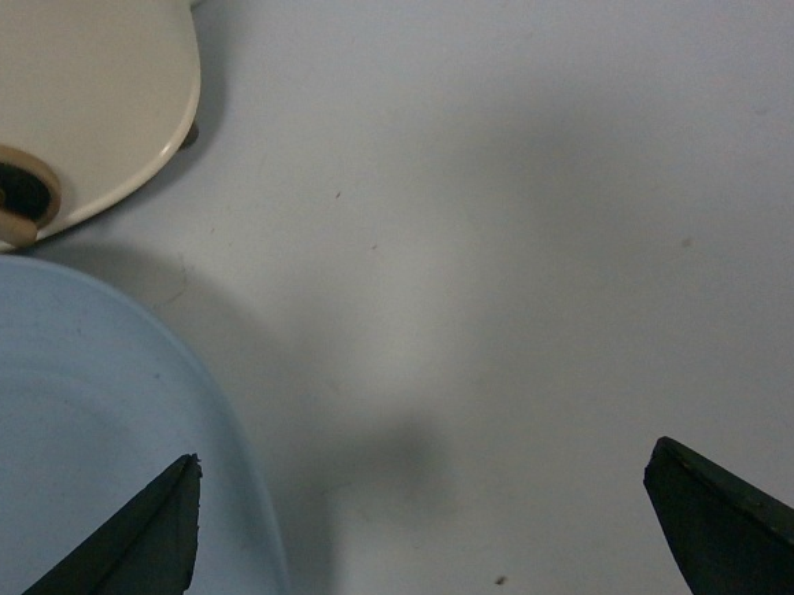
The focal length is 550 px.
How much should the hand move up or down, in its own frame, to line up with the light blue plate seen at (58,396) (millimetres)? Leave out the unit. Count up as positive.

-41

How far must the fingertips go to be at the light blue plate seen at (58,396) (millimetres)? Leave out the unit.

139

